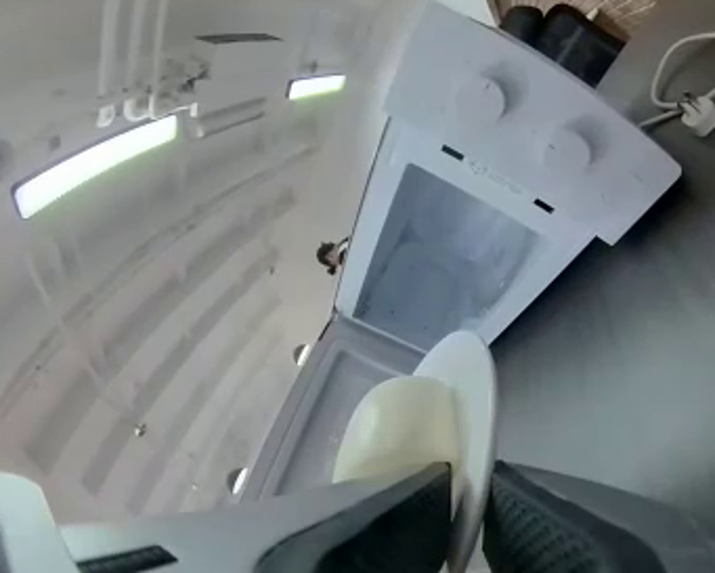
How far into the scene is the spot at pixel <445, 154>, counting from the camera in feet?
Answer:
Approximately 0.9 feet.
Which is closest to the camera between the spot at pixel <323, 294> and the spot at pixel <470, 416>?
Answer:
The spot at pixel <470, 416>.
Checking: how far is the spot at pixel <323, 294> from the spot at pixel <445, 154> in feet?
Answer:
Approximately 19.6 feet.
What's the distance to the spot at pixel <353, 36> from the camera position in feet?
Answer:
Approximately 12.9 feet.
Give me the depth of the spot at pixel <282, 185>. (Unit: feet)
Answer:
Approximately 17.5 feet.
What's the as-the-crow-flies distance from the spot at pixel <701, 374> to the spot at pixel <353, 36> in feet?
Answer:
Approximately 17.0 feet.
